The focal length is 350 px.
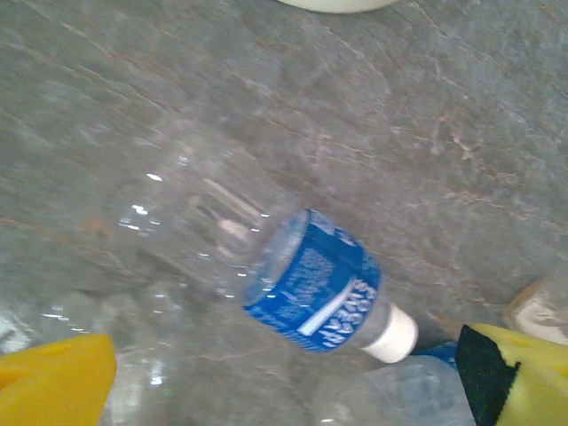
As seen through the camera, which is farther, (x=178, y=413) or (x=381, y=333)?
(x=178, y=413)

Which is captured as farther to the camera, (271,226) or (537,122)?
(537,122)

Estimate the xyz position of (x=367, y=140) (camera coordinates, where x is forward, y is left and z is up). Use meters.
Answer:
(0.230, -0.058, 0.048)

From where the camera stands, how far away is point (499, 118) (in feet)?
0.827

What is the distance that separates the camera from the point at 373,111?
0.231 metres

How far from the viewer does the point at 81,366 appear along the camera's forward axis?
8.1 centimetres

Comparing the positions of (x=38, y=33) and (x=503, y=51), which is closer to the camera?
(x=38, y=33)

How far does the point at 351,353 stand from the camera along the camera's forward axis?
8.97 inches

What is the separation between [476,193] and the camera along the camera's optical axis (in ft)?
0.813

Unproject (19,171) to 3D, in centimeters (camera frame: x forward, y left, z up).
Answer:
(18.8, 14.1, 2.3)

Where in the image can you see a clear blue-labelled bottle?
[311, 293]

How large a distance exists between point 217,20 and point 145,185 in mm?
108

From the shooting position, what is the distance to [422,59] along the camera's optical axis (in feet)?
0.782

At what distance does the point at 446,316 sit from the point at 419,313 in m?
0.022

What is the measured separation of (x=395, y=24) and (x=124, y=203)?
0.689 ft

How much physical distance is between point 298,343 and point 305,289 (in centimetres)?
3.4

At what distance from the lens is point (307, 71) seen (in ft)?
0.725

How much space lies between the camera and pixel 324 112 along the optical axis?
224 mm
